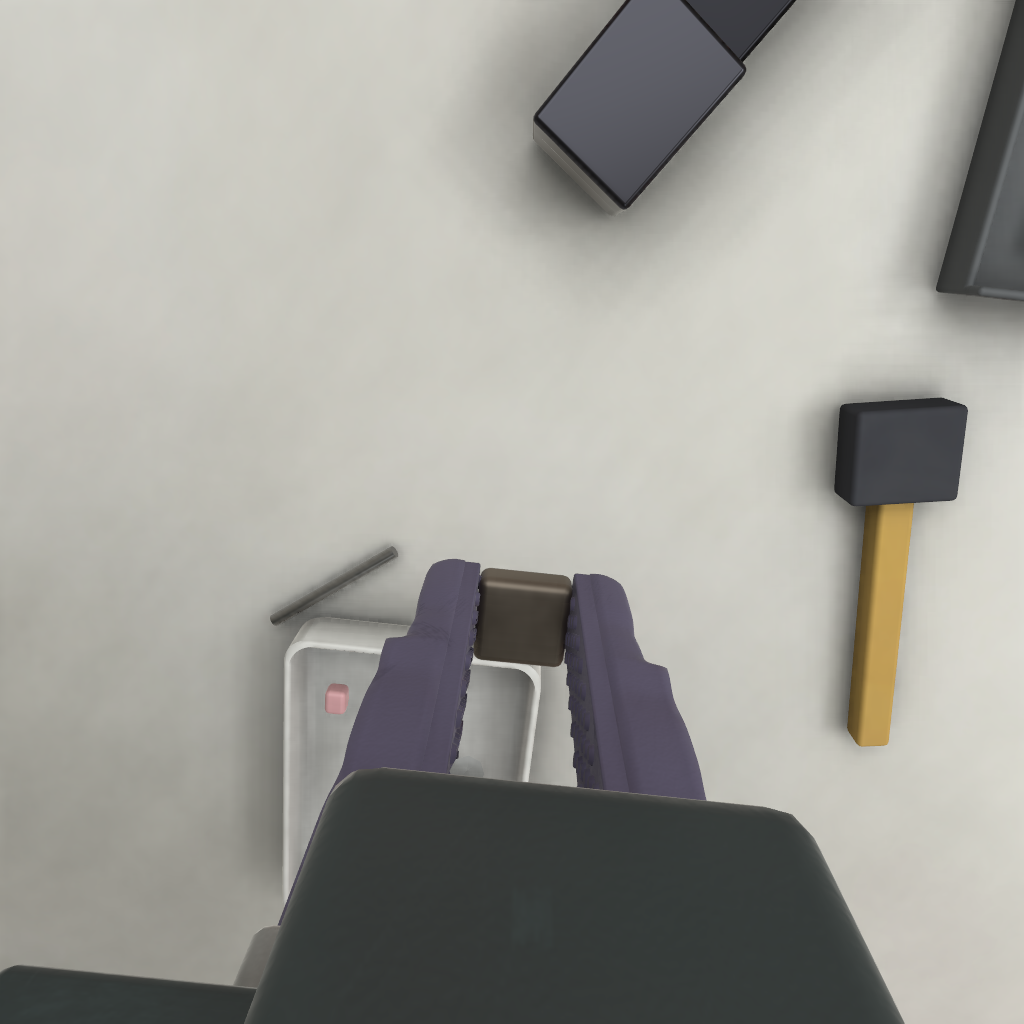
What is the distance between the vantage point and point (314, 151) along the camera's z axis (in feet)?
0.83

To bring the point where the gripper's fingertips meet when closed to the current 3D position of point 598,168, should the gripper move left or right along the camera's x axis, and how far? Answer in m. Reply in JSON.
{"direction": "right", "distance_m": 0.023}

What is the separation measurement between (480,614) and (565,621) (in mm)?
18

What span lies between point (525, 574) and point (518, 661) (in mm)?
19

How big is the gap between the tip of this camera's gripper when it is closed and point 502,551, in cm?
13.1

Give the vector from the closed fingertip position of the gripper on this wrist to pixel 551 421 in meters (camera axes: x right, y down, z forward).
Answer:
(0.012, -0.054, 0.114)

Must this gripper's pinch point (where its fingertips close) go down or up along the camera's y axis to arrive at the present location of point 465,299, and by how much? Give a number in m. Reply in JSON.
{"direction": "up", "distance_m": 0.096}

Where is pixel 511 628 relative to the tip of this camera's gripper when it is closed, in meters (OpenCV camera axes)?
(-0.003, 0.005, -0.007)

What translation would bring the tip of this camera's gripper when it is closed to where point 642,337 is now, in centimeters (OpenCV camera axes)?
(4.5, -8.3, 10.3)

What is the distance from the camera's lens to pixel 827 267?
261mm

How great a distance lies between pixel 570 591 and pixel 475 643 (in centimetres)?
2.4

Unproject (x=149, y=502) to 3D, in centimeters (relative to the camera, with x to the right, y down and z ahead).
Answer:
(-14.3, -0.4, 29.6)

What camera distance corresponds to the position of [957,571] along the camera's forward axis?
297 millimetres

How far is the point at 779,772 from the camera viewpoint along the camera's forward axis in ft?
1.08

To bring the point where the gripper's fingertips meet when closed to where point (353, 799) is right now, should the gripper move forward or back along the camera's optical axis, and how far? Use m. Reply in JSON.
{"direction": "back", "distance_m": 0.122}

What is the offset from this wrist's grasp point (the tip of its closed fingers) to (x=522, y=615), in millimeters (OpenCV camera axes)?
(0, 2, -8)

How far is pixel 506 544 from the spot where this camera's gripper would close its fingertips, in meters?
0.13

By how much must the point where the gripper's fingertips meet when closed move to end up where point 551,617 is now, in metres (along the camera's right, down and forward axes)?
(0.006, 0.003, -0.008)

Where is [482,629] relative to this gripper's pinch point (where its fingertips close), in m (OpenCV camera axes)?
(-0.009, 0.005, -0.006)

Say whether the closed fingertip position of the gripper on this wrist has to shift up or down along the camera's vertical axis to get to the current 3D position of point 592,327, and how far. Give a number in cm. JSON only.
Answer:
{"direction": "up", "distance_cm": 8.6}
